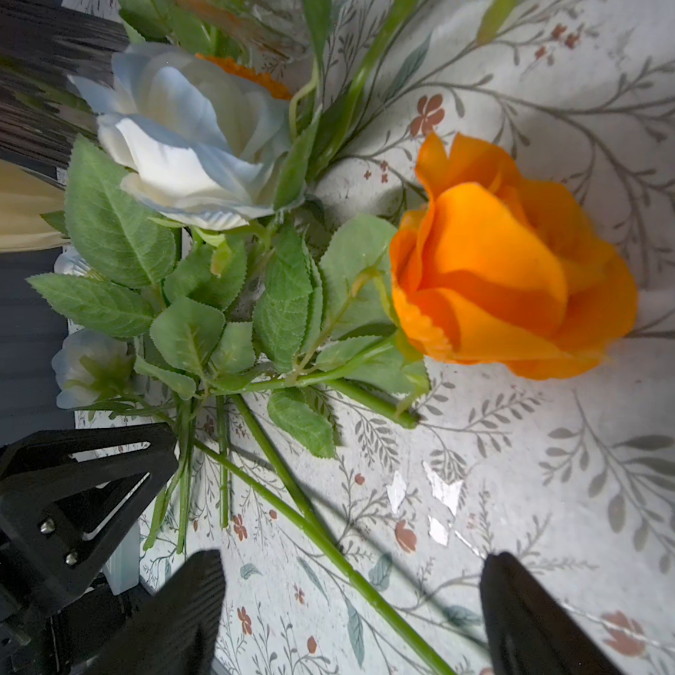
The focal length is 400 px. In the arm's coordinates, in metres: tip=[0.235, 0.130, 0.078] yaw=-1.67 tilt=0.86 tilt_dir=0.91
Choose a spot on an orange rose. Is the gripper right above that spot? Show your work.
Orange rose: pixel (515, 290)
Where the gripper would land: (494, 486)
Offset right in the picture ~ 0.027 m
Offset up in the picture ~ 0.062 m
Picture right, in the arm's axes = (cos(yaw), sin(yaw)) = (cos(-1.67), sin(-1.67)) = (-0.099, -0.995)
Picture up, in the arm's axes = (-sin(yaw), cos(yaw)) = (0.995, -0.099)
Move = offset right * picture right + offset up * picture up = 0.027 * (-0.099, -0.995) + 0.062 * (0.995, -0.099) = (0.059, -0.033) m
New position = tip + move = (0.235, 0.130) + (0.059, -0.033) = (0.294, 0.097) m
Distance to move = sqrt(0.059**2 + (-0.033)**2) = 0.068 m
Lined up (within 0.02 m)? 0.068 >= 0.02, so no
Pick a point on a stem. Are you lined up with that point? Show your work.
Stem: pixel (405, 418)
Where the gripper would land: (494, 486)
Offset right in the picture ~ -0.038 m
Offset up in the picture ~ 0.018 m
Picture right, in the arm's axes = (cos(yaw), sin(yaw)) = (cos(-1.67), sin(-1.67)) = (-0.099, -0.995)
Picture up, in the arm's axes = (-sin(yaw), cos(yaw)) = (0.995, -0.099)
Move = offset right * picture right + offset up * picture up = -0.038 * (-0.099, -0.995) + 0.018 * (0.995, -0.099) = (0.022, 0.036) m
New position = tip + move = (0.235, 0.130) + (0.022, 0.036) = (0.257, 0.166) m
Distance to move = sqrt(0.022**2 + 0.036**2) = 0.042 m
Lined up (within 0.02 m)? 0.042 >= 0.02, so no
